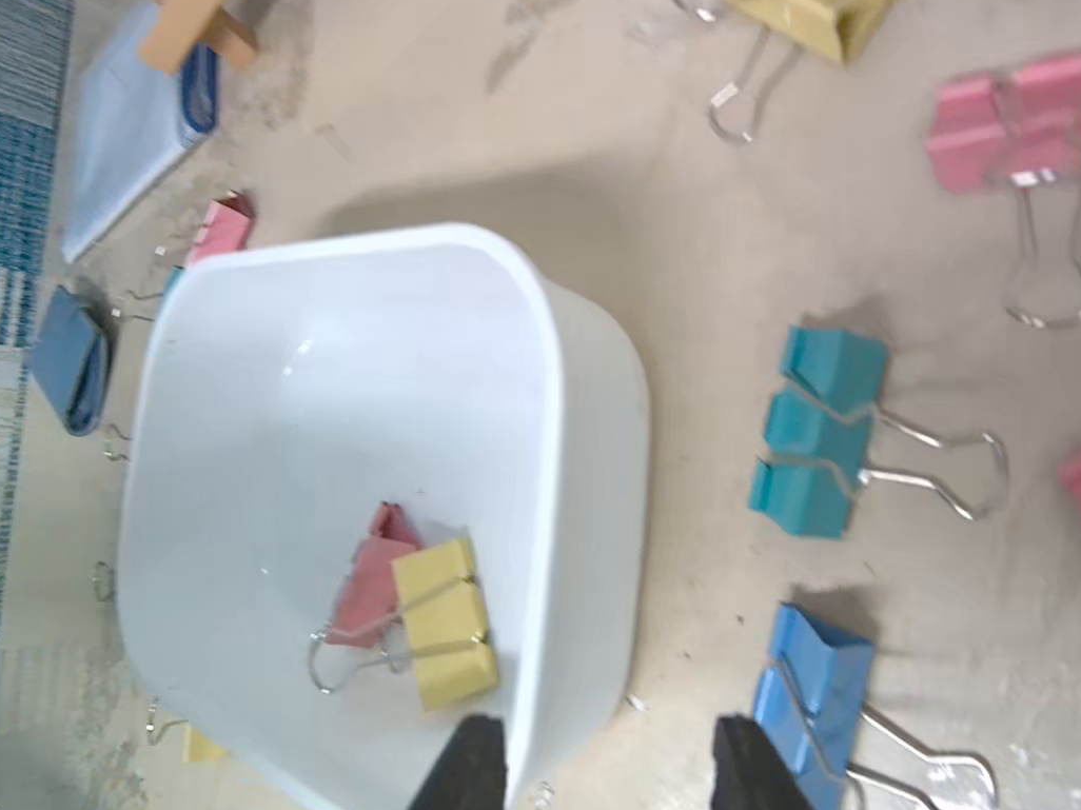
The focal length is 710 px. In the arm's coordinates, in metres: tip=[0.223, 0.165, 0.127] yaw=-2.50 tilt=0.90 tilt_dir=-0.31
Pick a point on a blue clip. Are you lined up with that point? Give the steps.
Blue clip: at (819, 662)
Going straight down, the gripper lands at: (856, 661)
Error right in the image: about -0.008 m
Error up in the image: about 0.000 m
Image right, in the arm's axes = (cos(yaw), sin(yaw)) = (cos(-2.50), sin(-2.50)) = (-0.801, -0.598)
Image up, in the arm's axes = (-sin(yaw), cos(yaw)) = (0.598, -0.801)
Move = error right * image right + error up * image up = -0.008 * (-0.801, -0.598) + 0.000 * (0.598, -0.801) = (0.006, 0.005) m
Goal = tip + move = (0.223, 0.165) + (0.006, 0.005) = (0.229, 0.170) m
Length of the move = sqrt(0.006^2 + 0.005^2) = 0.008 m
Lined up (within 0.02 m)? 0.008 < 0.02, so yes
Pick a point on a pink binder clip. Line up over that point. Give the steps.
Pink binder clip: at (1078, 117)
Going straight down, the gripper lands at: (856, 661)
Error right in the image: about 0.061 m
Error up in the image: about 0.115 m
Image right, in the arm's axes = (cos(yaw), sin(yaw)) = (cos(-2.50), sin(-2.50)) = (-0.801, -0.598)
Image up, in the arm's axes = (-sin(yaw), cos(yaw)) = (0.598, -0.801)
Move = error right * image right + error up * image up = 0.061 * (-0.801, -0.598) + 0.115 * (0.598, -0.801) = (0.020, -0.129) m
Goal = tip + move = (0.223, 0.165) + (0.020, -0.129) = (0.243, 0.036) m
Length of the move = sqrt(0.020^2 + (-0.129)^2) = 0.131 m
Lined up before moving (within 0.02 m)? 0.131 >= 0.02, so no
